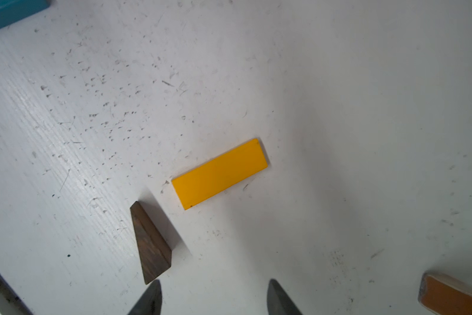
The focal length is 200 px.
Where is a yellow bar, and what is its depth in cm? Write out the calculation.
Location: (205, 181)
Opposite edges: (177, 195), (262, 152)
Apparent size = sqrt((262 - 177)^2 + (195 - 152)^2) = 95 px
True size: about 8.9 cm
Depth = focal length * true size / apparent size = 200 * 8.9 / 95 = 18.7 cm
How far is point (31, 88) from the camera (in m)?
0.166
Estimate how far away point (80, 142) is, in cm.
17.7
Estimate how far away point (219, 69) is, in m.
0.194
